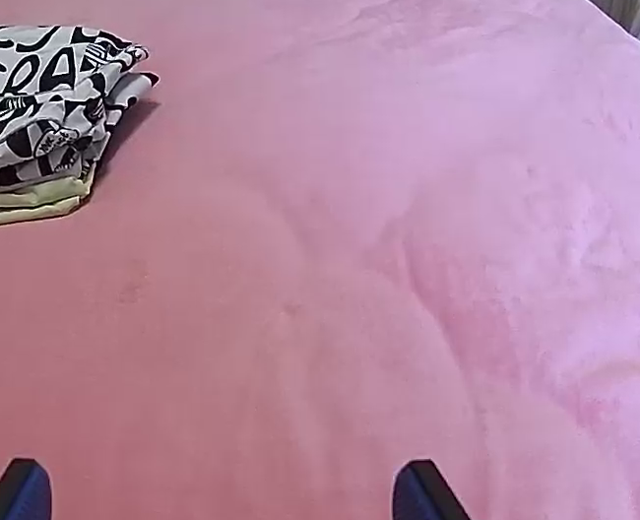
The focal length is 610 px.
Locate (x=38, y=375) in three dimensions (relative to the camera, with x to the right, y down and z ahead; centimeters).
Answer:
(-19.5, 8.0, 38.3)

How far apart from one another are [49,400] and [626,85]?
2.460 ft

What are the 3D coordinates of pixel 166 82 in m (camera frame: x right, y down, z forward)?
(-0.185, -0.225, 0.715)

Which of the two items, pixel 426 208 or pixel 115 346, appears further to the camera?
pixel 426 208

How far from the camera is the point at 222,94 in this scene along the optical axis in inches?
26.92

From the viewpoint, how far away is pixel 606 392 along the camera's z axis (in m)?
0.372

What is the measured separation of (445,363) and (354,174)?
220mm

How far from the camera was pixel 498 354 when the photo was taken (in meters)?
0.397

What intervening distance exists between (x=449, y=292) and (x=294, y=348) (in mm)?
124

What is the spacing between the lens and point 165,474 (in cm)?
33.1

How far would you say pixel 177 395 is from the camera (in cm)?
37.3

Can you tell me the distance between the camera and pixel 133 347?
40.3cm

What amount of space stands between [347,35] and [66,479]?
0.692 m

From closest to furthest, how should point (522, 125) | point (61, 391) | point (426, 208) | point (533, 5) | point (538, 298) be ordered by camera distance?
point (61, 391) < point (538, 298) < point (426, 208) < point (522, 125) < point (533, 5)

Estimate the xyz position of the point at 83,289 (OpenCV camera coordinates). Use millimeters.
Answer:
(-185, 22, 447)

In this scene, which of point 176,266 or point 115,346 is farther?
point 176,266

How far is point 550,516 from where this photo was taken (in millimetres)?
308

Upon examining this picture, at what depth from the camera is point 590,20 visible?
34.42 inches

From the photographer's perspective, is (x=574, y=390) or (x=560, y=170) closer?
(x=574, y=390)

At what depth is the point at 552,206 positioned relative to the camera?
514 mm

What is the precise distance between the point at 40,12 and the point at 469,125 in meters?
0.867

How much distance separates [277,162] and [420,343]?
0.245 m

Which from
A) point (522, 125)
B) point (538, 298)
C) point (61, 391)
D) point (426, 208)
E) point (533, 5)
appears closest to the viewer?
point (61, 391)
